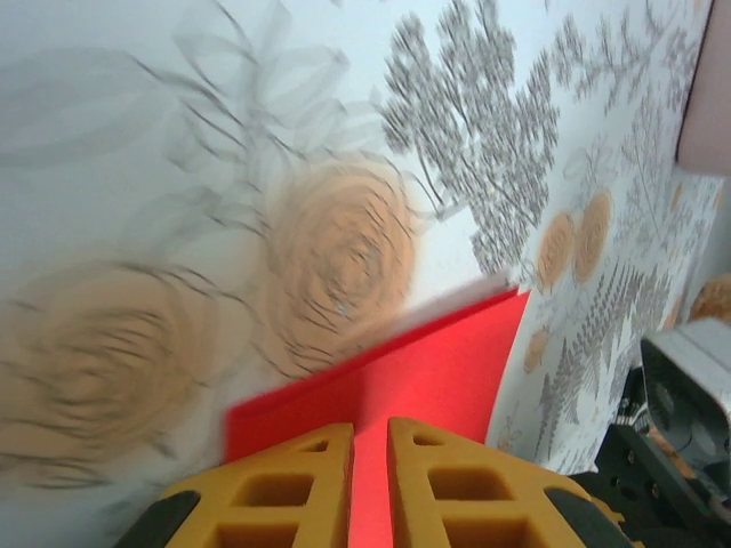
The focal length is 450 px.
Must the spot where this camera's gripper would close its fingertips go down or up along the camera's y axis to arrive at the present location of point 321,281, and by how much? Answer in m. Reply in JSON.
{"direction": "up", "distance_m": 0.034}

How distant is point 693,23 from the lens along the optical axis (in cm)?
22.4

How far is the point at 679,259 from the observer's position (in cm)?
39.6

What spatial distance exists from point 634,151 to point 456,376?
15.2 cm

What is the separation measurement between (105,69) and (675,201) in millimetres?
361

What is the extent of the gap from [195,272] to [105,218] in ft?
0.045

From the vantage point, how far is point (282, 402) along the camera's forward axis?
7.9 cm

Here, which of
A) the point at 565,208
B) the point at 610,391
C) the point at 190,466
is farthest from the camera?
the point at 610,391

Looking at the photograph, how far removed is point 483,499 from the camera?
0.072 meters

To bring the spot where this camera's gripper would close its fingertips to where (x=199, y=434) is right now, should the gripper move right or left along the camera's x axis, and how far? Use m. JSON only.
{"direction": "left", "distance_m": 0.027}

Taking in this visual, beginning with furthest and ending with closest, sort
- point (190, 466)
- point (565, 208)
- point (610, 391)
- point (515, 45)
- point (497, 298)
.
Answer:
point (610, 391), point (565, 208), point (497, 298), point (515, 45), point (190, 466)

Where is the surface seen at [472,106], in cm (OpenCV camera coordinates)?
(2.5, -3.7, 10.0)

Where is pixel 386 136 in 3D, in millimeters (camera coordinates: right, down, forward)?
(5, -25, 82)

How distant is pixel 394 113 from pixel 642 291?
29.4cm

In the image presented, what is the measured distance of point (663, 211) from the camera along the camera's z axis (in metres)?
0.288

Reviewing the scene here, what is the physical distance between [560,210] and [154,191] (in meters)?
0.138

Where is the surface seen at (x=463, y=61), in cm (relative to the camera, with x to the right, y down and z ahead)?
(2.1, -4.5, 9.3)

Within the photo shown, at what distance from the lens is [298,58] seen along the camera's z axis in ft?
0.212

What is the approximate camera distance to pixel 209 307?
0.064 meters

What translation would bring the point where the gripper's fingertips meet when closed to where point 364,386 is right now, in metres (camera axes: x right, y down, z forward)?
(-0.001, -0.011, 0.002)

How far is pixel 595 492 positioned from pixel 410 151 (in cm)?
15.9

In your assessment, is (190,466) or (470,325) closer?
(190,466)

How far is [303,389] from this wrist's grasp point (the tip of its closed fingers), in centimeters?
2.1

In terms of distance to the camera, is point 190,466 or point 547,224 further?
point 547,224

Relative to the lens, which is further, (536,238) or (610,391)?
(610,391)

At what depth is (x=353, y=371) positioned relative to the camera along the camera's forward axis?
91 millimetres

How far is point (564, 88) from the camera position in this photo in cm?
13.2
